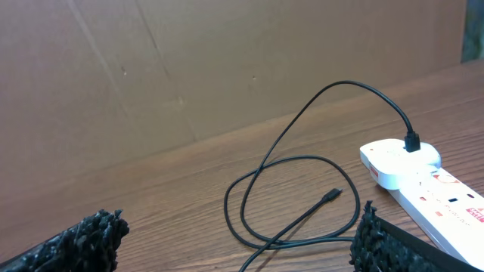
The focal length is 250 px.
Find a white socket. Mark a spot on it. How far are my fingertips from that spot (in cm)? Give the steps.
Where the fingertips would meet: at (239, 224), depth ≈ 9.5 cm
White socket: at (423, 181), depth ≈ 27.7 cm
Forward = object depth - fingertip depth = 27.7 - 9.5 = 18.2 cm
Right of the fingertips ≈ 21.0 cm
Down from the fingertips ≈ 1.9 cm
Straight-line distance = √(forward² + right² + down²) = √(18.2² + 21.0² + 1.9²) = 27.9 cm
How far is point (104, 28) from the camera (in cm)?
54.7
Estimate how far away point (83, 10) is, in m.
0.533
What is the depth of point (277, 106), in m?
0.619
